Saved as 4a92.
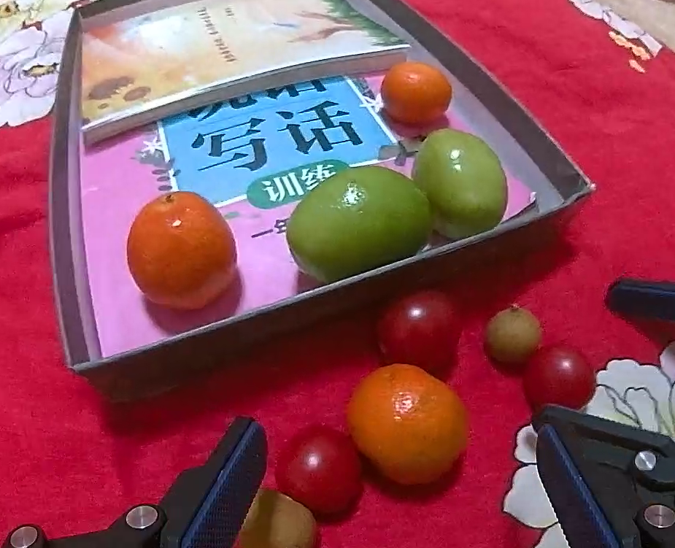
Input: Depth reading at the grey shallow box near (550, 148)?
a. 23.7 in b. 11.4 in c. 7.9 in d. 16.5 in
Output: c
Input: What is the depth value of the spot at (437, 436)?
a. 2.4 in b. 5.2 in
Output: b
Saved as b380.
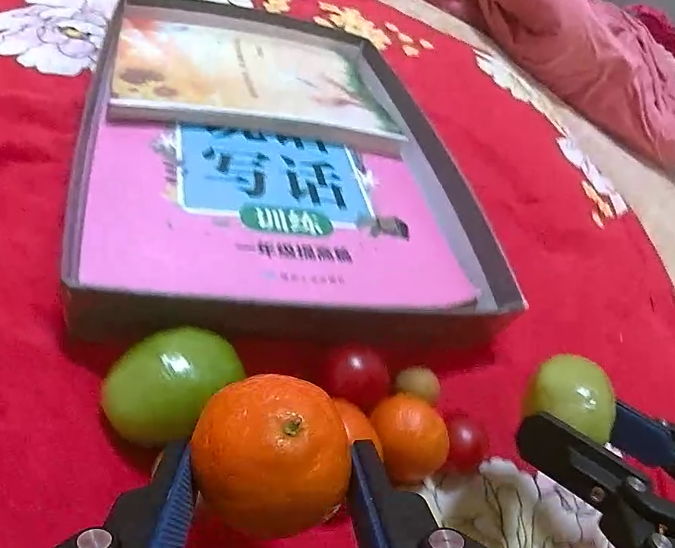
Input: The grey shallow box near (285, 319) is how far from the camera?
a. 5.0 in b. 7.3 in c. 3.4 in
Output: b
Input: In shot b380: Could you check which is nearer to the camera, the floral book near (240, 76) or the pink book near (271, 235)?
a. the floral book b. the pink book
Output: b
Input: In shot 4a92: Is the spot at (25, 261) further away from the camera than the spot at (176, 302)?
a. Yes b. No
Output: a
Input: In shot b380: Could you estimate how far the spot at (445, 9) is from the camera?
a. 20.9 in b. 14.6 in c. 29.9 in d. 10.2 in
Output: c
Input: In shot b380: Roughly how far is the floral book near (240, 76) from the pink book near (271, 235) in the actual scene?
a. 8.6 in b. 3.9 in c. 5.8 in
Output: c
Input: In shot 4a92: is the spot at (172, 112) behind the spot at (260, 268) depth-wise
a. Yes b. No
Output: a
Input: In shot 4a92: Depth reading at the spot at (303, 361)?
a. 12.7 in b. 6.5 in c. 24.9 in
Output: b
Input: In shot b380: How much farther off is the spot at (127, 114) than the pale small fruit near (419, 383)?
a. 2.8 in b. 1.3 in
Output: b
